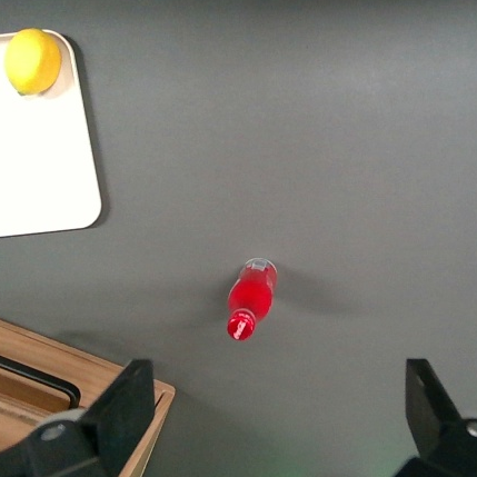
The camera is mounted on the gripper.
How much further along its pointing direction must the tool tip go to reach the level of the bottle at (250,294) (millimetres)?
About 344 mm.

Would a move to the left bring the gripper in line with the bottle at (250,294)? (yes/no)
Yes.

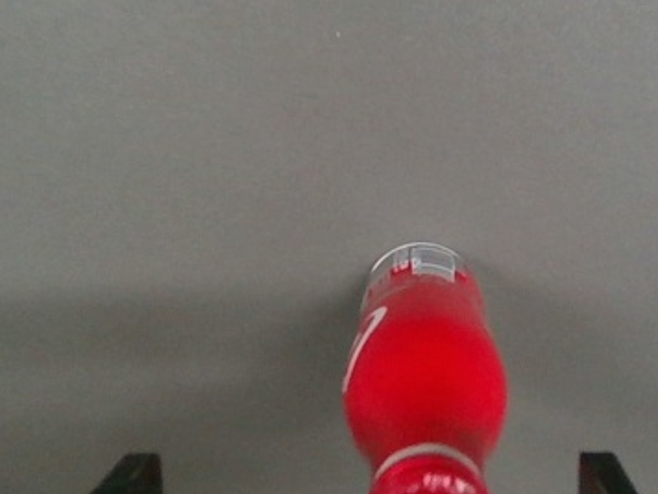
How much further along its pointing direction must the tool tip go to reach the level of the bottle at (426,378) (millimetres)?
About 42 mm.

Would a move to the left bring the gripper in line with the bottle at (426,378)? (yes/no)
No.

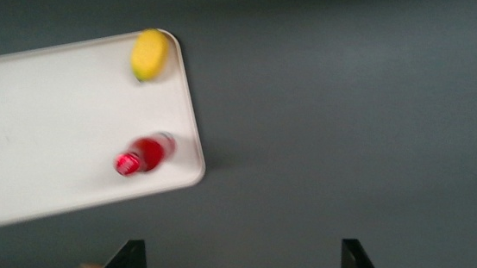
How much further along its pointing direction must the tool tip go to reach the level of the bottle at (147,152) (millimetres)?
About 301 mm.

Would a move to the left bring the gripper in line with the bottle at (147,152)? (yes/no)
Yes.

